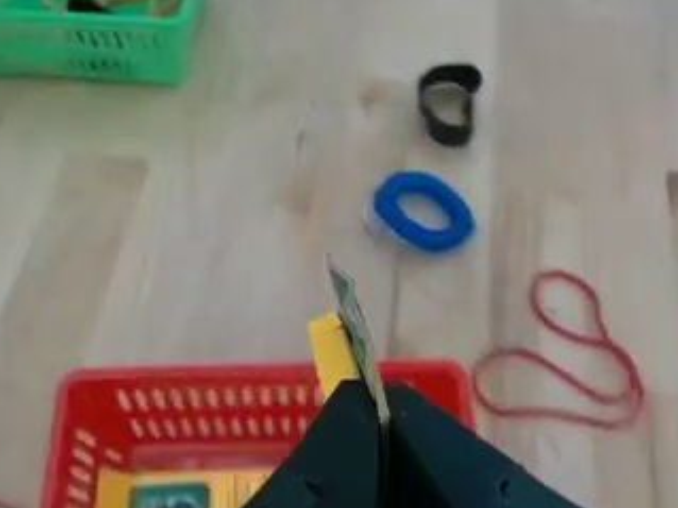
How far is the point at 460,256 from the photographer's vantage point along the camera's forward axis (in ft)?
1.16

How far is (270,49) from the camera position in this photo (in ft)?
1.41

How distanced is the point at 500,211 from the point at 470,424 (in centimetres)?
15.2

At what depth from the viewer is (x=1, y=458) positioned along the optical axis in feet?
0.95

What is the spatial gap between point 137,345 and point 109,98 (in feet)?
0.54

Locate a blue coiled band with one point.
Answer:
(424,211)

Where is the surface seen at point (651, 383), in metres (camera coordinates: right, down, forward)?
(0.143, 0.060, 0.318)

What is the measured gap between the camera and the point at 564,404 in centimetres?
31.1

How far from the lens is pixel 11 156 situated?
0.38 metres

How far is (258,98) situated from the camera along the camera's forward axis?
0.41 m

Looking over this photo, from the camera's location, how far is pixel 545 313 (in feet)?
1.10

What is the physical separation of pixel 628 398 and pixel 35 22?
0.35 m

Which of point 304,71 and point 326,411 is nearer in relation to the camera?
point 326,411

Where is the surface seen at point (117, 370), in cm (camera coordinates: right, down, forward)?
(-8.3, 4.4, 25.3)

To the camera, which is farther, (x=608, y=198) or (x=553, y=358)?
(x=608, y=198)

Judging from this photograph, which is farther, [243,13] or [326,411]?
[243,13]

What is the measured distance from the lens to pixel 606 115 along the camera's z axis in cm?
40.6

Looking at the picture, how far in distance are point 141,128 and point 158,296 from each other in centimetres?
11.2

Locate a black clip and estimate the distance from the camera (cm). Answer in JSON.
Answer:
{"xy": [447, 103], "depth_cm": 40.6}
